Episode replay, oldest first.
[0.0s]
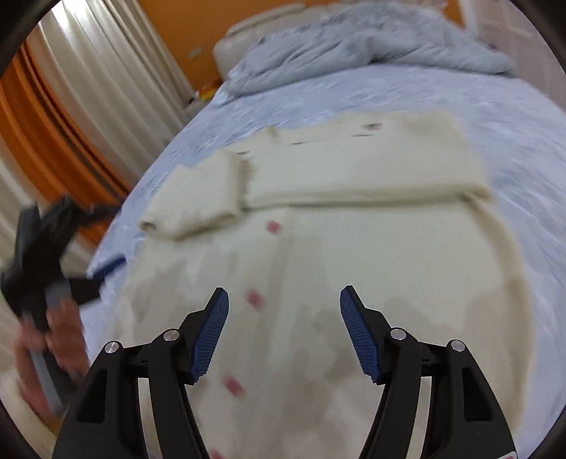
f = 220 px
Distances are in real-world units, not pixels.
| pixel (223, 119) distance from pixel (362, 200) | 65.4 centimeters |
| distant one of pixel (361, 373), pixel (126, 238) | pixel (126, 238) |
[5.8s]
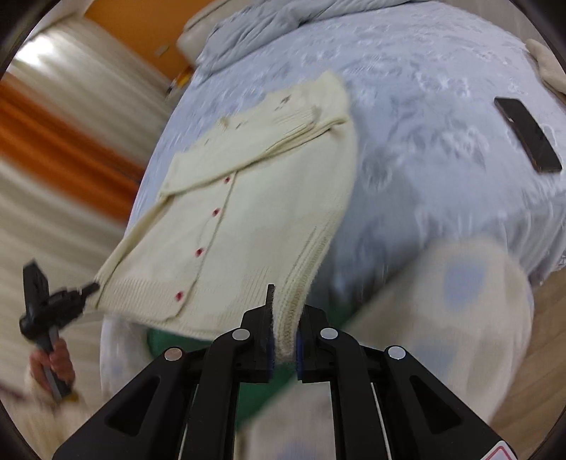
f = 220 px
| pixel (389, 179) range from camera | 25.9 centimeters |
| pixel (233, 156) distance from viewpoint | 32.7 centimeters |
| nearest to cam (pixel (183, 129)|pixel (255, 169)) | pixel (255, 169) |
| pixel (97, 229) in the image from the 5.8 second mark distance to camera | 102.3 centimeters |
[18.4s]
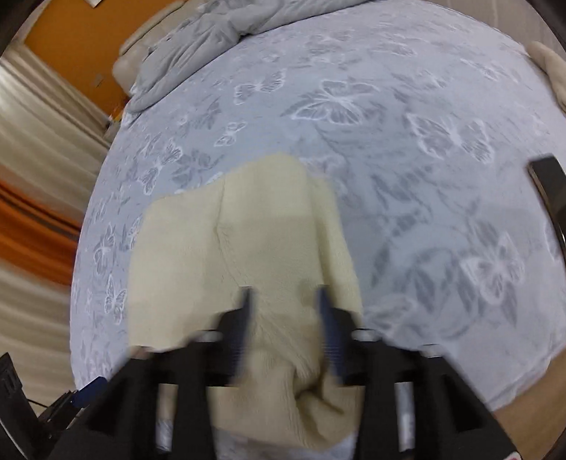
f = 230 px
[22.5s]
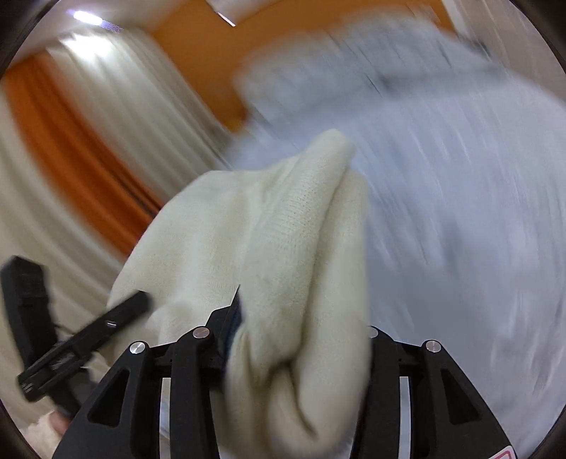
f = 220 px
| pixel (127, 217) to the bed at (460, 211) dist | 146.3 centimeters |
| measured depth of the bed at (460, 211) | 27.6 centimeters |
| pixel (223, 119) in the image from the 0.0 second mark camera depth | 66.3 centimeters |
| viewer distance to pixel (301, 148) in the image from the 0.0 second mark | 32.2 centimeters |
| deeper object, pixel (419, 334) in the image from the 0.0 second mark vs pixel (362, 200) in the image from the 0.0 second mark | pixel (362, 200) in the image from the 0.0 second mark |
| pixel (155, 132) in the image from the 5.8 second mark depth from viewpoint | 152.8 centimeters |
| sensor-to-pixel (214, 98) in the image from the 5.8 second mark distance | 71.8 centimeters |
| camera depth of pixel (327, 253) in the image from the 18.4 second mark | 16.5 centimeters |
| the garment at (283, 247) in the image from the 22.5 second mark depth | 10.2 centimeters |
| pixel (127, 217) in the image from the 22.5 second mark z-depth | 106.7 centimeters |
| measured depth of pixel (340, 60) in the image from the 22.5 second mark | 104.5 centimeters |
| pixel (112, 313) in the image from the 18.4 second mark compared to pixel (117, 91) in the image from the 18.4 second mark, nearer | pixel (112, 313) in the image from the 18.4 second mark |
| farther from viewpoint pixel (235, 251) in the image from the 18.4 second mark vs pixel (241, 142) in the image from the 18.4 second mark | pixel (241, 142) in the image from the 18.4 second mark |
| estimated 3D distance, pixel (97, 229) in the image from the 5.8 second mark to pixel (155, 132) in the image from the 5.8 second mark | 102.0 centimeters |
